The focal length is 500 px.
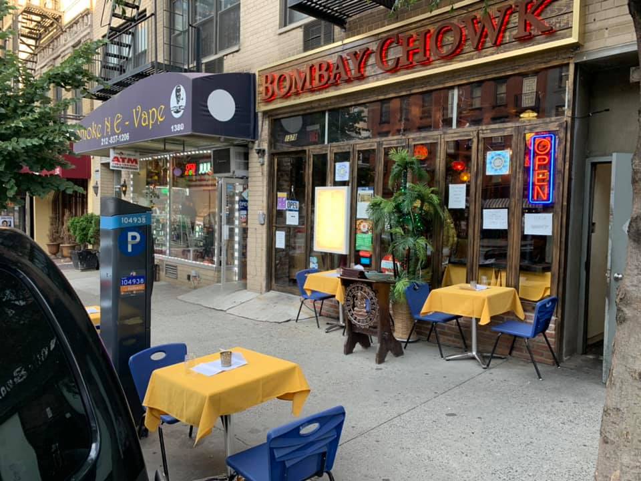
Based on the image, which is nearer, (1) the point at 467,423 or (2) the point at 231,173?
(1) the point at 467,423

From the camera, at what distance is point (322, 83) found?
838 cm

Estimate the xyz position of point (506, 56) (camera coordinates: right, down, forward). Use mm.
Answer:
(2254, -2230, 6105)

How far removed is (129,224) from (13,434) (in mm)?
3271

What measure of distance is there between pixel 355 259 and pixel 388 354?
224cm

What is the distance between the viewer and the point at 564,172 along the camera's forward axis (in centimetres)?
586

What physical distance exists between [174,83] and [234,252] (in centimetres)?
369

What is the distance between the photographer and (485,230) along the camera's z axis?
6.63 meters

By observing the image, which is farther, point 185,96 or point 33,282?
point 185,96

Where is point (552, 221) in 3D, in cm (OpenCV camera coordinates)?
(276, -23, 598)

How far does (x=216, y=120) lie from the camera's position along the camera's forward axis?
9172mm

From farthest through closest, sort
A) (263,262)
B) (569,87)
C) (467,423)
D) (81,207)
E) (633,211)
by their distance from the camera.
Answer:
(81,207) > (263,262) > (569,87) > (467,423) > (633,211)

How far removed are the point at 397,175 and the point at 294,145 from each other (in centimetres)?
293

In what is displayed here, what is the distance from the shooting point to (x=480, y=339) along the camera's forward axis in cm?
662

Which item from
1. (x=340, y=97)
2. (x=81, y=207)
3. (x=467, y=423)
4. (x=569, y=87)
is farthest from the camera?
(x=81, y=207)

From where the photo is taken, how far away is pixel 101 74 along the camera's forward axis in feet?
45.4

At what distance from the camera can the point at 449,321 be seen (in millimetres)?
6867

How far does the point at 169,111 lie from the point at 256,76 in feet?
6.04

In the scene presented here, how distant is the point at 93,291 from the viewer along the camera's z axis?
11.5 metres

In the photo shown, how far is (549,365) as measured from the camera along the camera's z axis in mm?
5953

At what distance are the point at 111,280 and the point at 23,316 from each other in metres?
2.99

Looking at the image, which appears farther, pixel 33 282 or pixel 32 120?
pixel 32 120

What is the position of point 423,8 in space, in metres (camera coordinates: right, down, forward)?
(1.45, -3.26, 7.08)
